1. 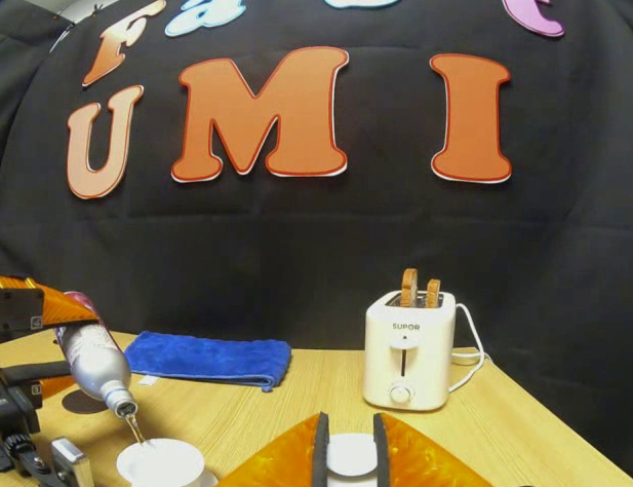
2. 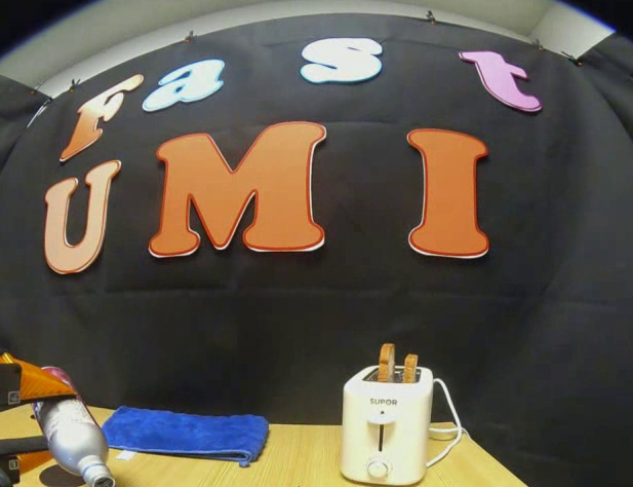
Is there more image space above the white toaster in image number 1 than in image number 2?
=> No
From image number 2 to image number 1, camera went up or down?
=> Down
